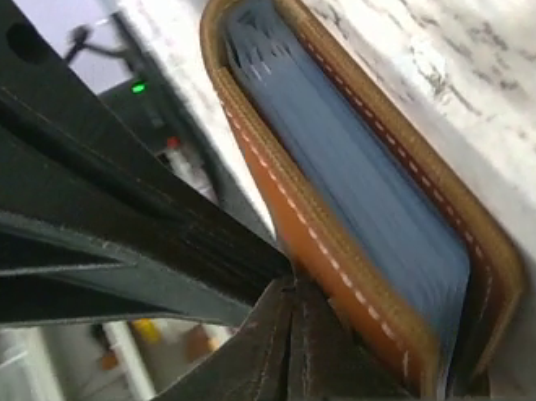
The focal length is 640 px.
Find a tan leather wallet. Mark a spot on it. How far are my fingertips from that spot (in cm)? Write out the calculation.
Where the fingertips would meet: pixel (303, 289), depth ≈ 14.9 cm
Tan leather wallet: pixel (317, 242), depth ≈ 9.6 cm
Forward = object depth − fingertip depth = 9.6 − 14.9 = -5.3 cm
Right of the fingertips ≈ 0.4 cm
Down from the fingertips ≈ -1.4 cm
Straight-line distance = √(forward² + right² + down²) = √((-5.3)² + 0.4² + (-1.4)²) = 5.5 cm
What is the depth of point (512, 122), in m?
0.059
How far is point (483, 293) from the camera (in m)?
0.084
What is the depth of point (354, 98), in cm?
9.5
